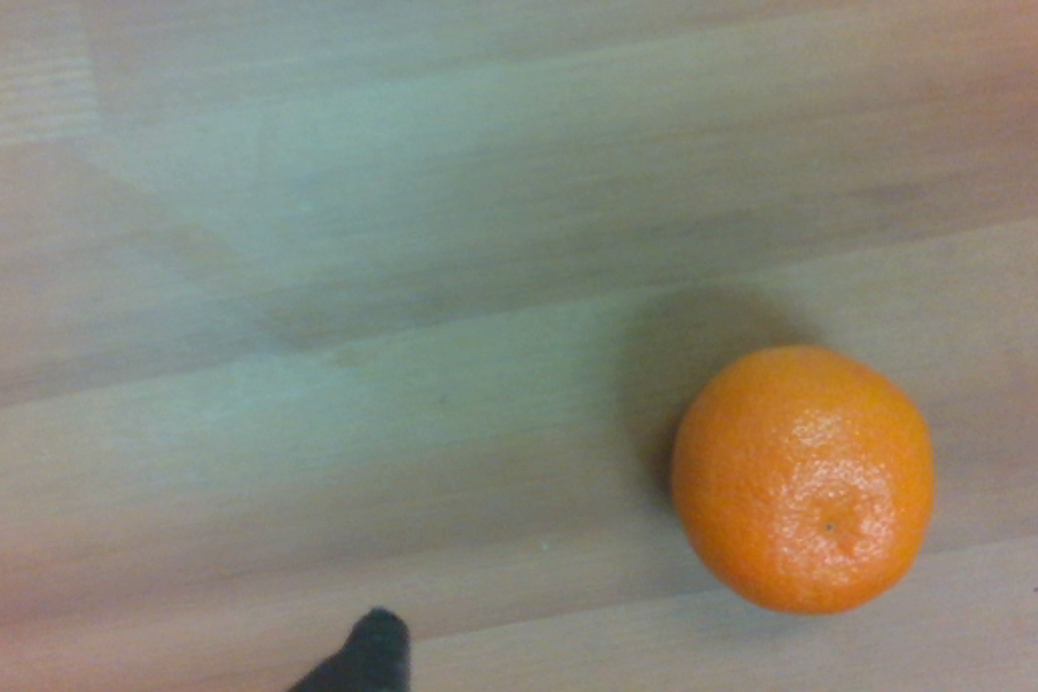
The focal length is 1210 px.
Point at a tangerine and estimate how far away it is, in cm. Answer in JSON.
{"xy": [801, 471], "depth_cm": 23.8}
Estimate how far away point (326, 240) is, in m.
0.273
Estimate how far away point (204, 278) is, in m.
0.272
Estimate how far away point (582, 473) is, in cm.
27.5
